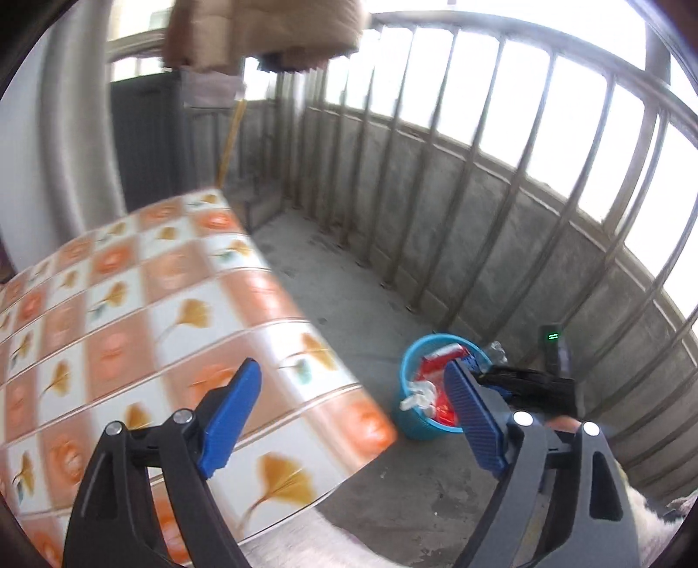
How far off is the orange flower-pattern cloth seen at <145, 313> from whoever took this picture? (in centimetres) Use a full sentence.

The camera is separated from the orange flower-pattern cloth seen at <145, 313> by 23.8 centimetres.

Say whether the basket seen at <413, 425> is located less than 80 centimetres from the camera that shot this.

Yes

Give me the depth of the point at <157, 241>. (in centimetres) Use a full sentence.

The distance between the lens and the point at <157, 241> is 33.1 centimetres.

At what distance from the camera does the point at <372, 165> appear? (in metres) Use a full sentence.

The camera is separated from the point at <372, 165> by 0.909 metres.

